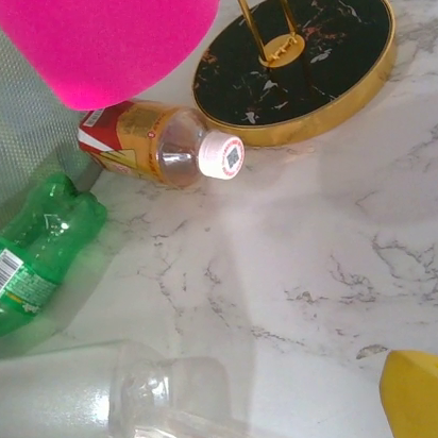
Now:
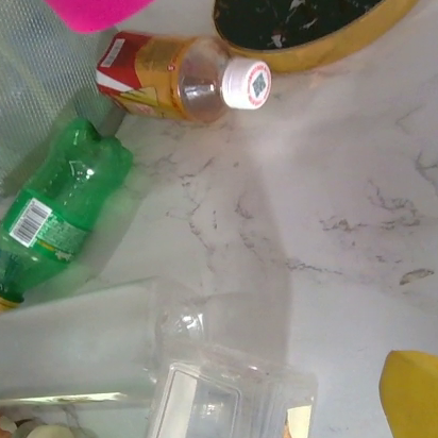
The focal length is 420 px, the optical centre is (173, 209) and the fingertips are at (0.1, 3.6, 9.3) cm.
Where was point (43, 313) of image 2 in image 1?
[6, 369]
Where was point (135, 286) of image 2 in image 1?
[103, 348]
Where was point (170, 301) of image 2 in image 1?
[137, 364]
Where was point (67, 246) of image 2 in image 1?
[35, 298]
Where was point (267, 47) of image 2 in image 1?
[241, 122]
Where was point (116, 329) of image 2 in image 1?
[82, 391]
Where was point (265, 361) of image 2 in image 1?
[228, 431]
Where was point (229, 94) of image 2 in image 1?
[204, 163]
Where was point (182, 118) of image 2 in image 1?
[158, 181]
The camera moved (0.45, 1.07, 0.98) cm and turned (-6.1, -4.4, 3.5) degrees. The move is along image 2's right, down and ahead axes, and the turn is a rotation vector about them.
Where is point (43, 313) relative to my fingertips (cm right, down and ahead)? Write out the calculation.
Same point in image 1: (6, 369)
Lens distortion: small
Corrected for the turn = (6, 369) rotated by (6.1, 4.4, -3.5) degrees = (55, 325)
Parallax in x = 55 - 43 = 12 px
Pixels from centre = 55 - 173 = -118 px
Depth = (focal length * move right - pixels from centre * move ahead) / parallax = (420 * 0.45 - (-118) * 0.98) / 12 = (189 - (-115.64)) / 12 = 304.64 / 12 = 25.4 cm
Right of the camera = (x - centre x) * depth / focal length = (43 - 173) * 25.4 / 420 = -7.9 cm
Down from the camera = (y - centre y) * depth / focal length = (313 - 209) * 25.4 / 420 = 6.3 cm
Offset = (right, down, depth) - fingertips = (-7.9, 6.3, 25.4) - (0.1, 3.6, 9.3) = (-8.0, 2.7, 16.1) cm
Would closing now pinch that exact spot? no
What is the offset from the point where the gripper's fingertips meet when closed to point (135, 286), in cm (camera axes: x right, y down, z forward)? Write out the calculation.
Same point in image 1: (103, 348)
Lens distortion: small
Corrected for the turn = (103, 348) rotated by (6.1, 4.4, -3.5) degrees = (144, 302)
Parallax in y = 302 - 286 = 16 px
Pixels from centre = 302 - 209 = 93 px
Depth = (focal length * move down - pixels from centre * move ahead) / parallax = (420 * 1.07 - 93 * 0.98) / 16 = (449.4 - 91.14) / 16 = 358.26 / 16 = 22.4 cm
Right of the camera = (x - centre x) * depth / focal length = (135 - 173) * 22.4 / 420 = -2.0 cm
Down from the camera = (y - centre y) * depth / focal length = (286 - 209) * 22.4 / 420 = 4.1 cm
Offset = (right, down, depth) - fingertips = (-2.0, 4.1, 22.4) - (0.1, 3.6, 9.3) = (-2.1, 0.5, 13.1) cm
Would closing now pinch that exact spot? no
